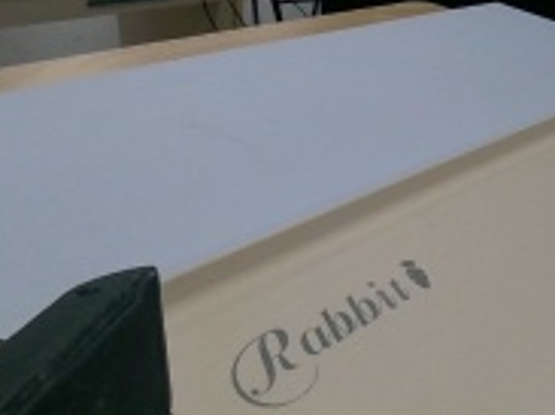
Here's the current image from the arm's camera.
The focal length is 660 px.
Which is nearer to us in this shot, pixel (x=7, y=292) or pixel (x=192, y=31)? pixel (x=7, y=292)
In terms of distance to the camera, which is greater: pixel (x=535, y=46) or pixel (x=25, y=7)? pixel (x=25, y=7)
Guess how far pixel (x=292, y=180) is from the lens. [cm] approximately 34.1 centimetres
What is the true 3D distance from pixel (x=89, y=316) to pixel (x=292, y=180)? [cm] approximately 26.4 centimetres
Quick one: depth of pixel (x=89, y=316)? [cm] approximately 8.1 centimetres
